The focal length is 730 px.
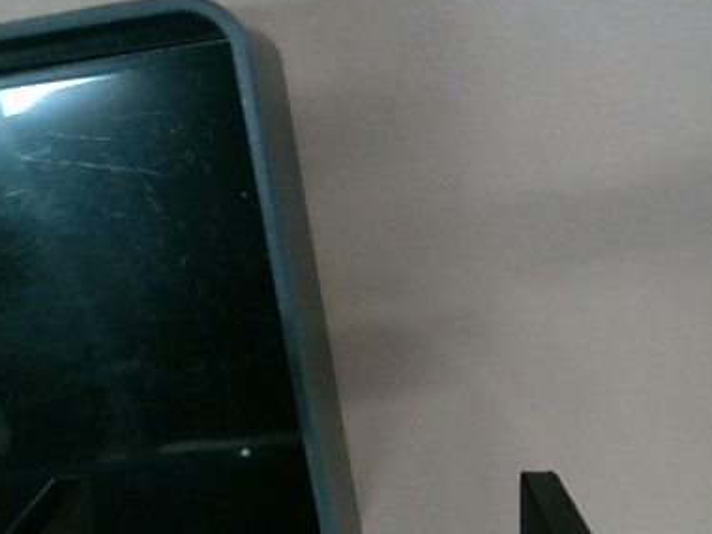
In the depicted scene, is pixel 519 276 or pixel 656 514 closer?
pixel 519 276

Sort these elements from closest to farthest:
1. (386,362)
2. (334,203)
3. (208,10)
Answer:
1. (208,10)
2. (334,203)
3. (386,362)

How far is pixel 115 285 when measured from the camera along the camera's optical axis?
0.278 m

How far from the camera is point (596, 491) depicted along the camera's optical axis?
0.996ft

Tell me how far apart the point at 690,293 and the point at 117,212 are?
0.216 meters

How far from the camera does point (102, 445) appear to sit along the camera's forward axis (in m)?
0.301

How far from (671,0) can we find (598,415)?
15.8 cm

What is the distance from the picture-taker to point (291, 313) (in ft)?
0.630

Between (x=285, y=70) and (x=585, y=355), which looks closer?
(x=285, y=70)

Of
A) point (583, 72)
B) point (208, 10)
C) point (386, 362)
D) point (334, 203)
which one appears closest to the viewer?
point (208, 10)

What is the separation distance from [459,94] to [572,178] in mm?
51

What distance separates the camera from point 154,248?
0.890ft

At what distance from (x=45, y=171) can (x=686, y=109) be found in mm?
231

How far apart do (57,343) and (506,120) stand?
0.633 feet

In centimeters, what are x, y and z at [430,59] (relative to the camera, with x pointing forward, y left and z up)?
(24.9, -2.6, 7.3)

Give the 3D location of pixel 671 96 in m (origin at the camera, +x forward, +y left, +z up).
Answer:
(0.249, -0.110, 0.059)

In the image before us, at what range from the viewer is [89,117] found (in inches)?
10.05

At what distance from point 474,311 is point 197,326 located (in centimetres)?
10.7

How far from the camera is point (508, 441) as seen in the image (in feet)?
0.978

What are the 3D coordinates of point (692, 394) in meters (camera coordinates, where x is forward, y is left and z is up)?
(0.286, -0.132, -0.050)

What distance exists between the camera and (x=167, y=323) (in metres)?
0.282

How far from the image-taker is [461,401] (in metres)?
0.294

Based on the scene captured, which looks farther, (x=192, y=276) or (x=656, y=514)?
(x=656, y=514)
